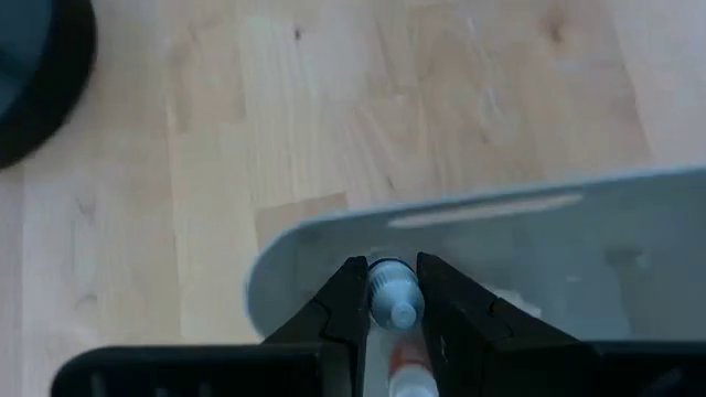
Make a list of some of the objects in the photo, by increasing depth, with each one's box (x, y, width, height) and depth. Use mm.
1. grey plastic bin: [247, 169, 459, 171]; 147 mm
2. black round container: [0, 0, 96, 168]; 188 mm

